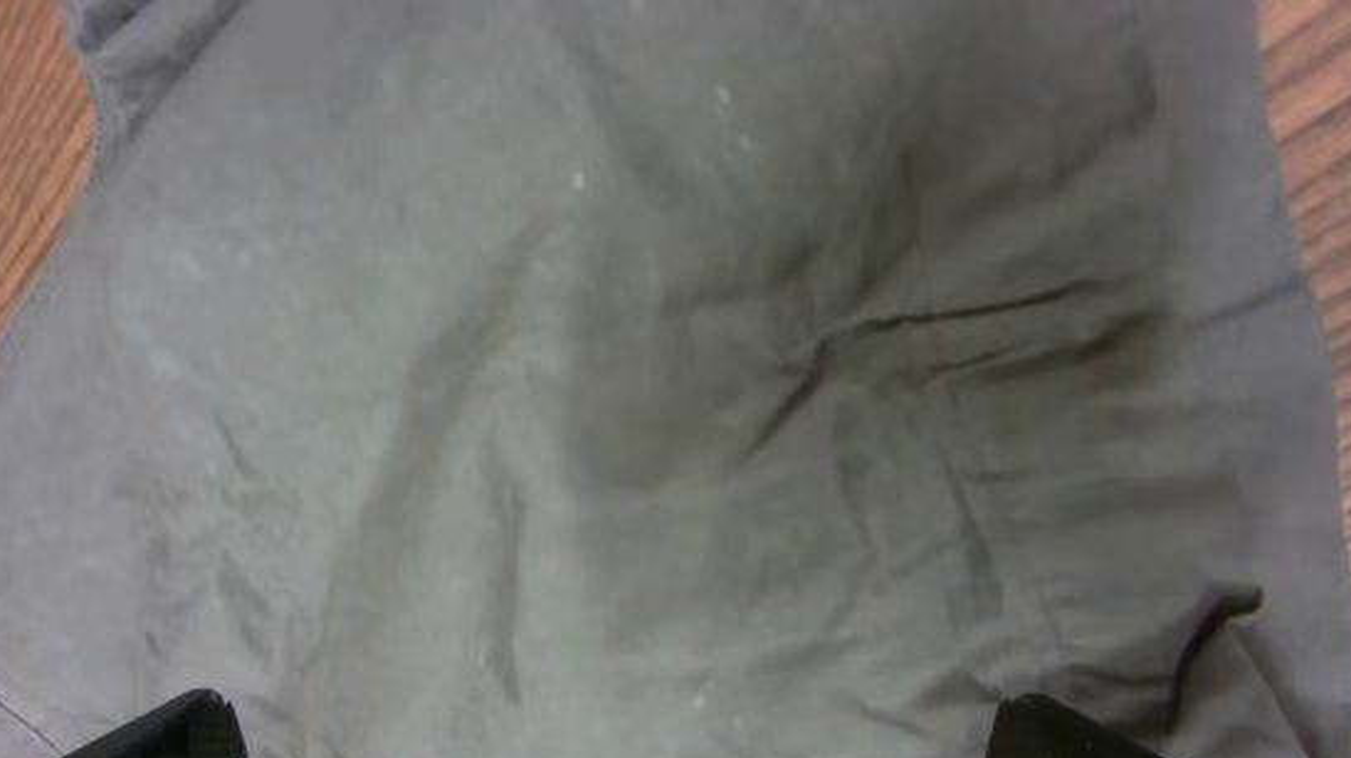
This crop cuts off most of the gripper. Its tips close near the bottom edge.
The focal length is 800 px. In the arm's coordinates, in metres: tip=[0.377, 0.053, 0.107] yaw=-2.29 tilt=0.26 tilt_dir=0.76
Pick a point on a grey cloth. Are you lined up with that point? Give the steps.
Grey cloth: pixel (645, 398)
Going straight down, the gripper lands at: (738, 404)
Gap right in the image ~ -0.023 m
Gap up in the image ~ -0.001 m
Image right, in the arm's axes = (cos(yaw), sin(yaw)) = (cos(-2.29), sin(-2.29)) = (-0.659, -0.752)
Image up, in the arm's axes = (-sin(yaw), cos(yaw)) = (0.752, -0.659)
Move = gap right * image right + gap up * image up = -0.023 * (-0.659, -0.752) + (-0.001) * (0.752, -0.659) = (0.014, 0.018) m
Target = tip + move = (0.377, 0.053) + (0.014, 0.018) = (0.391, 0.071) m
Distance to move = sqrt(0.014**2 + 0.018**2) = 0.023 m
Lined up (within 0.02 m)? 0.023 >= 0.02, so no
